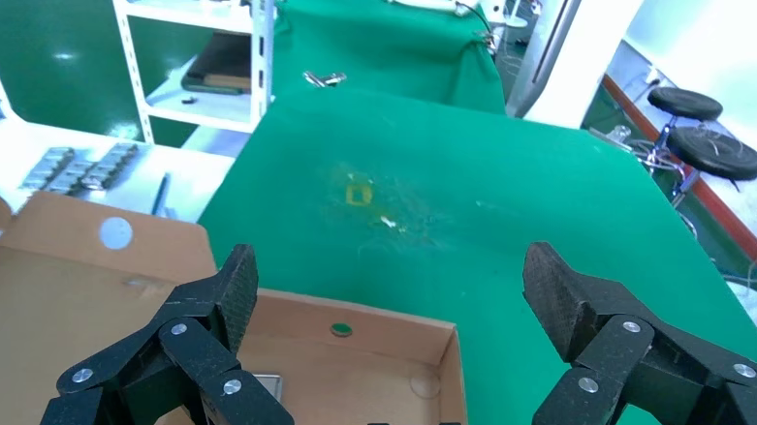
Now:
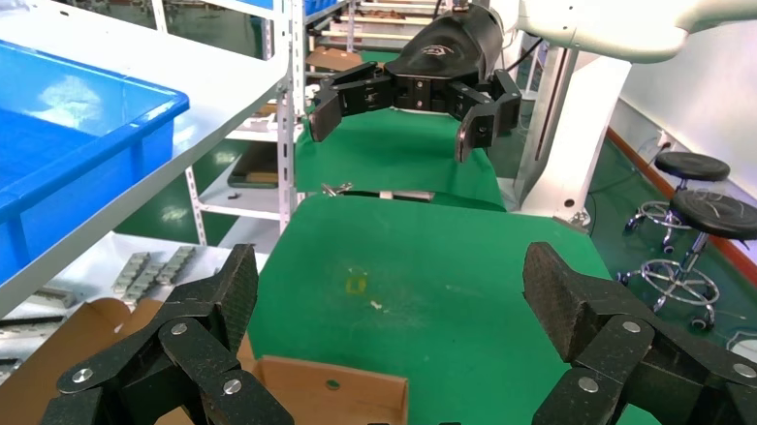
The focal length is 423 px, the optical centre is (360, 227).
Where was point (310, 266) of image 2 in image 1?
[296, 169]
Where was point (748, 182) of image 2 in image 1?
[736, 123]
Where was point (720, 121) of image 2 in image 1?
[717, 57]
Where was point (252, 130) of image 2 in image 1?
[213, 15]
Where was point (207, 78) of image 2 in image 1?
out of view
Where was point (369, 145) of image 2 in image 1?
[357, 41]
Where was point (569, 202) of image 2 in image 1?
hidden
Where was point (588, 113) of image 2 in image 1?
[600, 30]
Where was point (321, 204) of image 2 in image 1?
[306, 95]
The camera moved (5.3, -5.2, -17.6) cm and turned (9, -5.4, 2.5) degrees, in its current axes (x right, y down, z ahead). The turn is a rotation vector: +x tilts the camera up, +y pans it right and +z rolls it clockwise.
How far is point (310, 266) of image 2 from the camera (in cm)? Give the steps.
In image 1: (296, 169)
Lens distortion: small
With the camera's turn undone = (296, 169) rotated by (-9, 5.4, -2.5) degrees = (336, 238)
Shift in y = 238 − 266 = -28 px
Pixels from centre = 238 − 227 = 11 px
Depth = (focal length × move down − pixels from centre × move ahead) / shift = (423 × (-5.2) − 11 × (-17.6)) / (-28) = (-2199.6 − (-193.6)) / (-28) = -2006 / (-28) = 71.6 cm
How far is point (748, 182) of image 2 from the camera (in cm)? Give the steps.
In image 1: (736, 123)
Lens distortion: small
With the camera's turn undone = (736, 123) rotated by (-9, 5.4, -2.5) degrees = (797, 167)
Shift in x = 797 − 748 = 49 px
Pixels from centre = 797 − 360 = 437 px
Depth = (focal length × move right − pixels from centre × move ahead) / shift = (423 × 5.3 − 437 × (-17.6)) / 49 = (2241.9 − (-7691.2)) / 49 = 9933.1 / 49 = 202.7 cm
